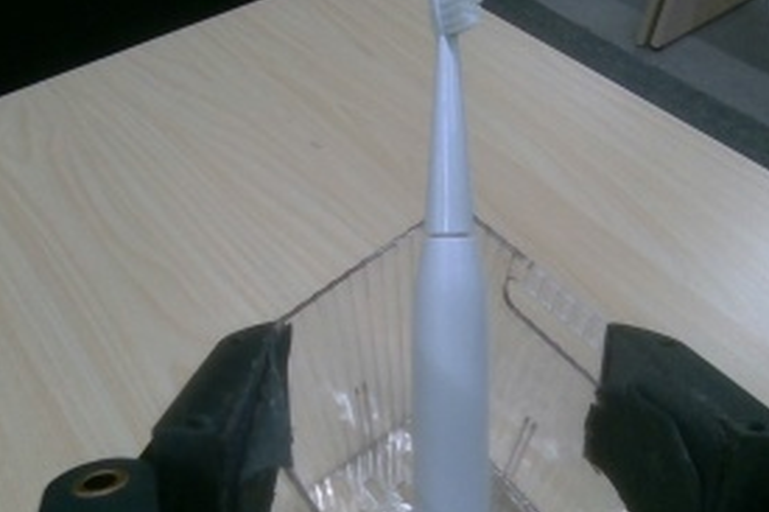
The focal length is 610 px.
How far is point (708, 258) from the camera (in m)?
0.334
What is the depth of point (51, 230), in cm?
35.4
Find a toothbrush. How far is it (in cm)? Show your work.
Position in the image: (446, 269)
Edges: (415, 324), (485, 324)
Apparent span = 485 - 415 = 70 px
Real span ≈ 2.1 cm
Distance from the camera = focal length · real span / apparent span = 610 · 2.1 / 70 = 18.3 cm
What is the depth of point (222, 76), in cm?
44.2
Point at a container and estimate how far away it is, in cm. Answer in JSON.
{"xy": [356, 353], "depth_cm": 21.5}
